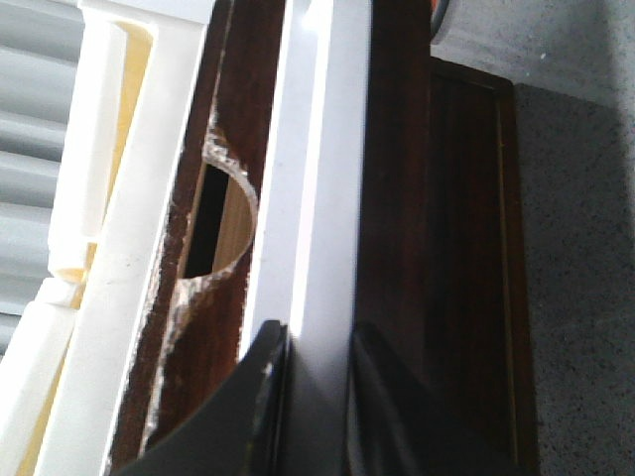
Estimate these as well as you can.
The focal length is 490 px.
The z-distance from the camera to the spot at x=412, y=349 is 14 cm.
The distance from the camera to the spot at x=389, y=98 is 17 cm.
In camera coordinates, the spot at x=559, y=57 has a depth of 30 cm.
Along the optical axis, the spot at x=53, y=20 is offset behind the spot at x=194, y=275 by 67 cm.
